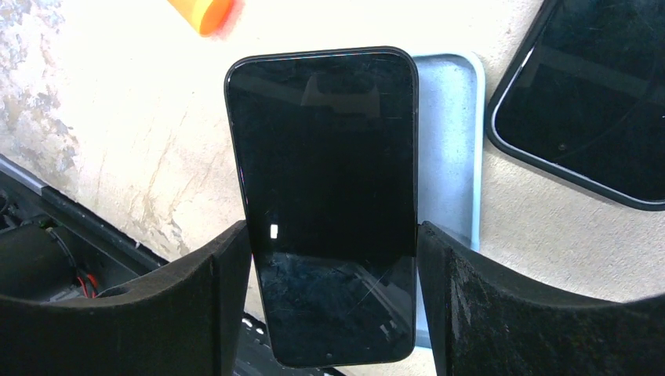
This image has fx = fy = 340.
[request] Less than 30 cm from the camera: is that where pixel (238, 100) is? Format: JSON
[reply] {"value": true}
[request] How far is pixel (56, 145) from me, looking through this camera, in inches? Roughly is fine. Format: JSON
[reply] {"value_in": 10}
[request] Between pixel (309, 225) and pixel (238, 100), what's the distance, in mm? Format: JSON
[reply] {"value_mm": 55}
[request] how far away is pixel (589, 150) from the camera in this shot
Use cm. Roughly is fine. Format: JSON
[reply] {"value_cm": 12}
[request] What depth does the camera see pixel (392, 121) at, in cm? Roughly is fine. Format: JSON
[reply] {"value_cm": 12}
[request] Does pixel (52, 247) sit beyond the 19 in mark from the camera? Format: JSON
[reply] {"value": false}
